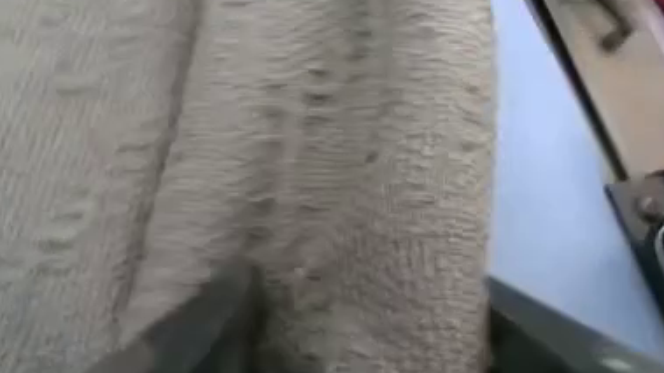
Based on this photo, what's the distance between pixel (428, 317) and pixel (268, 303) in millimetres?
29 millimeters
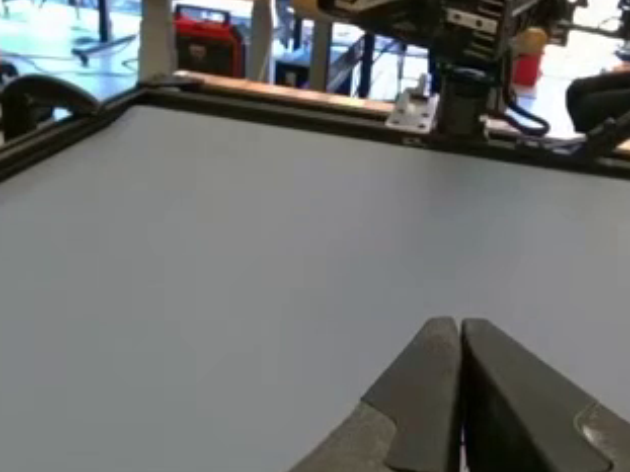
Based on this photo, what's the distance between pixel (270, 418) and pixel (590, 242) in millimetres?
350 millimeters
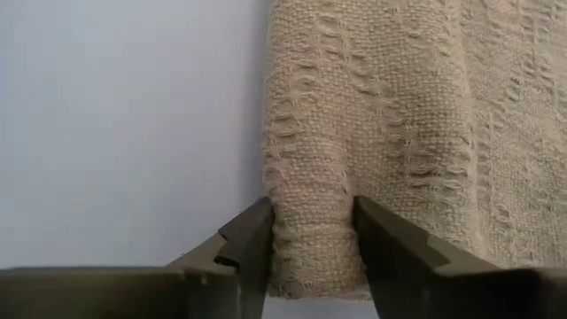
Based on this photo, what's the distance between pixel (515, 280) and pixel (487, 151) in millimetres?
120 millimeters
